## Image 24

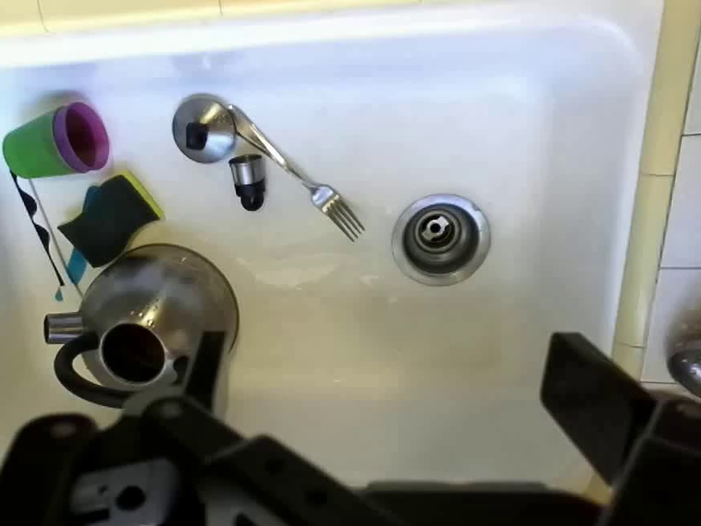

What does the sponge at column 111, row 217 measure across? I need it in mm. roughly 76 mm
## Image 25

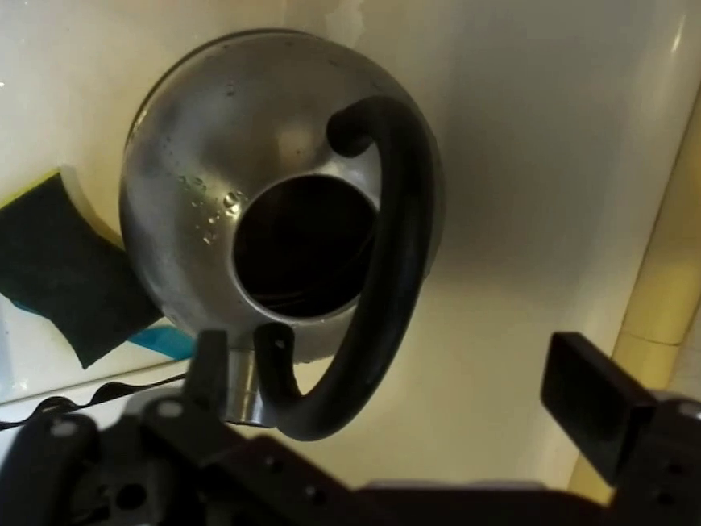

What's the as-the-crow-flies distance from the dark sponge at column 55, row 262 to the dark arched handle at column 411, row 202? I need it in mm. roughly 258 mm
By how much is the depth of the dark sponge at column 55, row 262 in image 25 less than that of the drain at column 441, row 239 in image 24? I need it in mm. 327 mm
